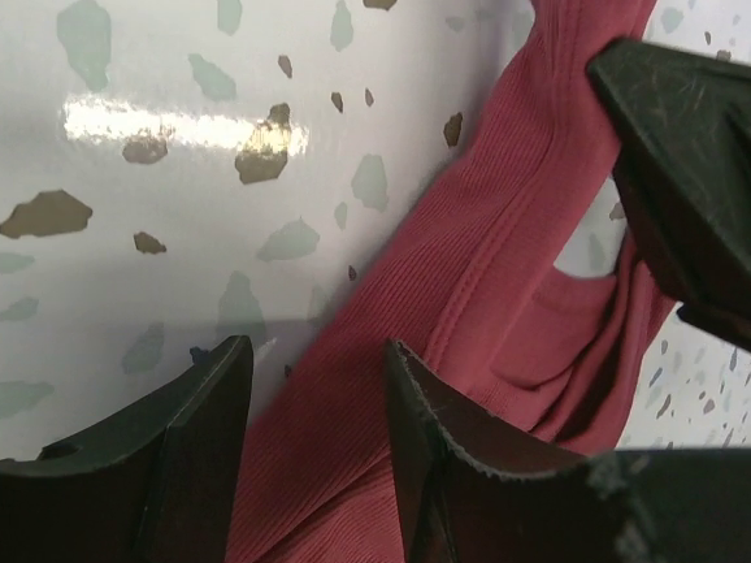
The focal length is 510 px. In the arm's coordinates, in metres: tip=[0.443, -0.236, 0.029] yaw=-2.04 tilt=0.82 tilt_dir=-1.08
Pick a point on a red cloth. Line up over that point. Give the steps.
Red cloth: at (545, 345)
Spot straight below the gripper: (291, 332)
Offset right in the picture ≈ 0.130 m
Offset up in the picture ≈ -0.029 m
Picture right, in the arm's axes = (cos(yaw), sin(yaw)) = (cos(-2.04), sin(-2.04)) = (-0.452, -0.892)
Picture up, in the arm's axes = (-sin(yaw), cos(yaw)) = (0.892, -0.452)
Move = offset right × picture right + offset up × picture up = 0.130 × (-0.452, -0.892) + (-0.029) × (0.892, -0.452) = (-0.085, -0.103) m
Target = tip + move = (0.443, -0.236) + (-0.085, -0.103) = (0.358, -0.339) m
Length of the move = √((-0.085)² + (-0.103)²) = 0.134 m
Already lined up (within 0.02 m)? 0.134 ≥ 0.02, so no
